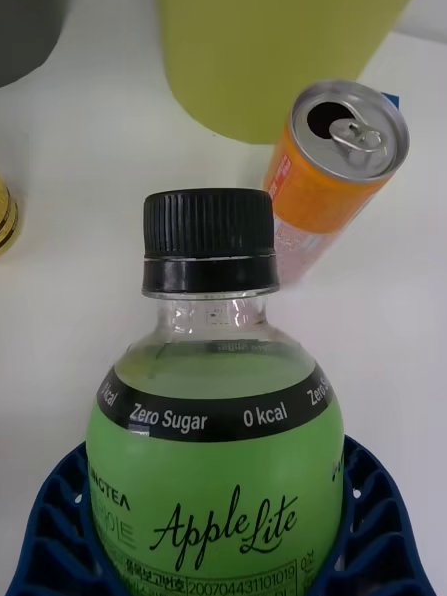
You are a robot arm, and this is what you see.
the surface at (2,508) range from camera - 21.5 cm
the surface at (167,143) depth from viewpoint - 30.8 cm
the surface at (373,22) depth value - 23.4 cm
the surface at (72,308) depth estimate - 25.6 cm
the surface at (68,432) depth - 23.2 cm
the surface at (408,377) range from camera - 27.5 cm
est. distance the surface at (68,432) to the surface at (408,377) - 22.8 cm
Euclidean distance the surface at (72,308) to the surface at (167,143) - 14.9 cm
